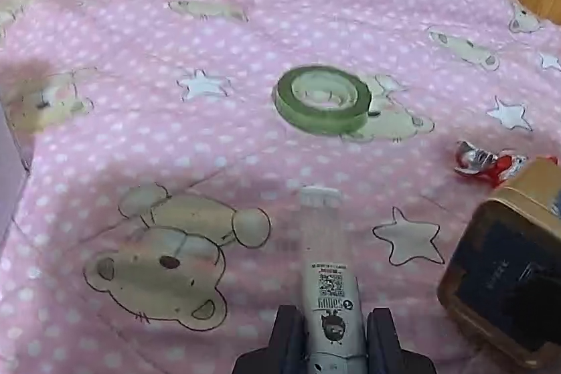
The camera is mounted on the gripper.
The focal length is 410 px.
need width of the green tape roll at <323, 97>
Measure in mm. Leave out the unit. 48
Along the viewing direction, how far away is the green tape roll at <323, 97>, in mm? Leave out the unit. 201
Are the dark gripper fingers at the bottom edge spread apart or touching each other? The gripper is open, with its two fingers apart on either side of a tube.
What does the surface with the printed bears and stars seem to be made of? It seems to be made of soft fabric.
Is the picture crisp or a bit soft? The picture is a bit soft, with fine details looking blurred.
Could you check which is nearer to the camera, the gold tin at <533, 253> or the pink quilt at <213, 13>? gold tin
